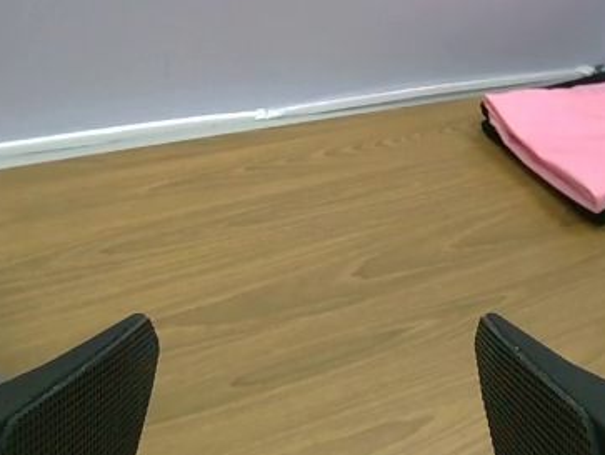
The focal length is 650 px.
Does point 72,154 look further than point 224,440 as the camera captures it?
Yes

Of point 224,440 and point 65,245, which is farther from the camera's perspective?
point 65,245

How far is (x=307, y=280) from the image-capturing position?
566mm

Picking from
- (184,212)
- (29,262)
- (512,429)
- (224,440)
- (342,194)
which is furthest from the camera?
(342,194)

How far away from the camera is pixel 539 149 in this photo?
687 millimetres

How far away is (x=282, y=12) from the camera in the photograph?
0.708m

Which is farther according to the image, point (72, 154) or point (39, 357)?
point (72, 154)

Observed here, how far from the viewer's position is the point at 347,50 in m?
0.774

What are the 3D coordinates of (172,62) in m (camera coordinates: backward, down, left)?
(-0.692, -0.171, 0.134)

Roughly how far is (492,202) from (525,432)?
1.966ft

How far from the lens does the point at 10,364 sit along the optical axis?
47.5 centimetres

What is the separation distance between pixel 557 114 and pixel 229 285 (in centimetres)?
42.9

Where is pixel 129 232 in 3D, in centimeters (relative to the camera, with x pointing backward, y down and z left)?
(-58.7, 0.5, 15.3)

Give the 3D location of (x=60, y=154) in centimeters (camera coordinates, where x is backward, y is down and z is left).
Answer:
(-66.9, -7.3, 24.1)

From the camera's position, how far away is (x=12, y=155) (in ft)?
2.167

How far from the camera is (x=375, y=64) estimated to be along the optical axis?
0.804 metres

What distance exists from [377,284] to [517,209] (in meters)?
0.202

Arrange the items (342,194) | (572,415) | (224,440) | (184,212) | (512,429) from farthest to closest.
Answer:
(342,194)
(184,212)
(224,440)
(512,429)
(572,415)

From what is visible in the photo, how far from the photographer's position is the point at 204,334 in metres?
0.512

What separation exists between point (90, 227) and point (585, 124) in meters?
0.530

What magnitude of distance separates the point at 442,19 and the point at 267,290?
446mm

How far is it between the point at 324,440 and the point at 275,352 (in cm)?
8.3

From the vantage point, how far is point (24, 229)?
22.73 inches
